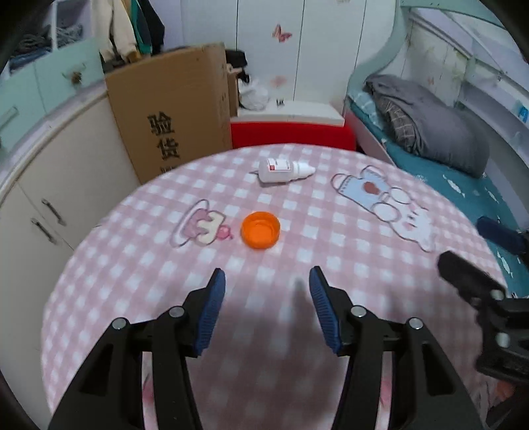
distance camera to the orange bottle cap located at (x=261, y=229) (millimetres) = 156
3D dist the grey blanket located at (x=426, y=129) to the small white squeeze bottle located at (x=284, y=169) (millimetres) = 994
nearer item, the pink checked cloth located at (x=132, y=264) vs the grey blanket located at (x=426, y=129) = pink checked cloth
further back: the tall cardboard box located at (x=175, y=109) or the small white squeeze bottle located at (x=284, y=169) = tall cardboard box
